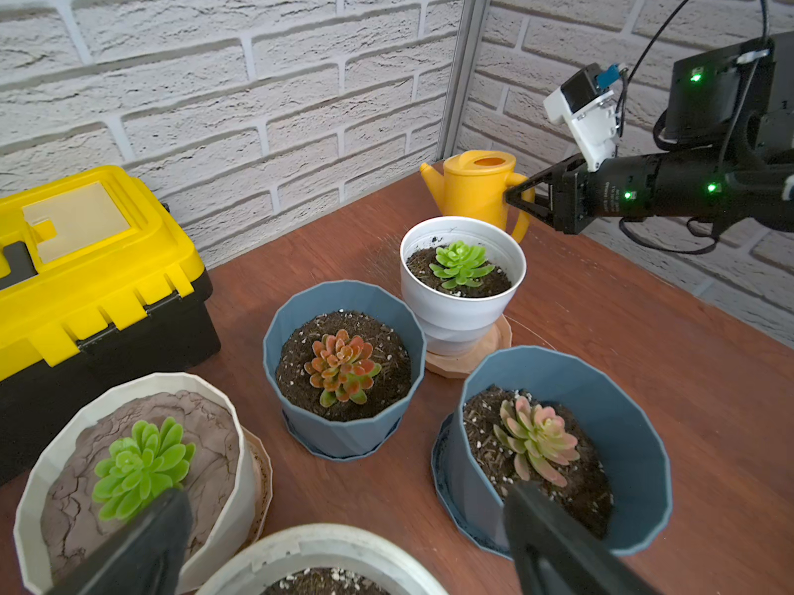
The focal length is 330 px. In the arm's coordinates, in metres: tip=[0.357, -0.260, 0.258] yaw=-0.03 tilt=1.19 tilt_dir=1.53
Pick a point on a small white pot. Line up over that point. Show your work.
Small white pot: pixel (309, 546)
Where the gripper would land: (344, 556)
Gap right in the picture ≈ -0.020 m
Gap up in the picture ≈ 0.004 m
Picture right, in the arm's axes = (cos(yaw), sin(yaw)) = (cos(-0.03), sin(-0.03)) = (1.000, -0.030)
Picture up, in the arm's axes = (-sin(yaw), cos(yaw)) = (0.030, 1.000)
Move = gap right × picture right + gap up × picture up = -0.020 × (1.000, -0.030) + 0.004 × (0.030, 1.000) = (-0.020, 0.005) m
New position = tip + move = (0.357, -0.260) + (-0.020, 0.005) = (0.337, -0.255) m
Length of the move = √((-0.020)² + 0.005²) = 0.021 m
Lined up before moving (within 0.02 m)? 0.021 ≥ 0.02, so no
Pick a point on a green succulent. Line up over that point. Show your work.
Green succulent: pixel (144, 467)
Where the gripper would land: (344, 556)
Gap right in the picture ≈ -0.139 m
Gap up in the picture ≈ 0.050 m
Picture right, in the arm's axes = (cos(yaw), sin(yaw)) = (cos(-0.03), sin(-0.03)) = (1.000, -0.030)
Picture up, in the arm's axes = (-sin(yaw), cos(yaw)) = (0.030, 1.000)
Move = gap right × picture right + gap up × picture up = -0.139 × (1.000, -0.030) + 0.050 × (0.030, 1.000) = (-0.138, 0.054) m
New position = tip + move = (0.357, -0.260) + (-0.138, 0.054) = (0.219, -0.206) m
Length of the move = √((-0.138)² + 0.054²) = 0.148 m
Lined up before moving (within 0.02 m)? 0.148 ≥ 0.02, so no
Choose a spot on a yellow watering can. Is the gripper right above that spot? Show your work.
Yellow watering can: pixel (478, 176)
Where the gripper would land: (344, 556)
Gap right in the picture ≈ 0.161 m
Gap up in the picture ≈ 0.359 m
Picture right, in the arm's axes = (cos(yaw), sin(yaw)) = (cos(-0.03), sin(-0.03)) = (1.000, -0.030)
Picture up, in the arm's axes = (-sin(yaw), cos(yaw)) = (0.030, 1.000)
Move = gap right × picture right + gap up × picture up = 0.161 × (1.000, -0.030) + 0.359 × (0.030, 1.000) = (0.172, 0.354) m
New position = tip + move = (0.357, -0.260) + (0.172, 0.354) = (0.529, 0.094) m
Length of the move = √(0.172² + 0.354²) = 0.394 m
Lined up (within 0.02 m)? 0.394 ≥ 0.02, so no
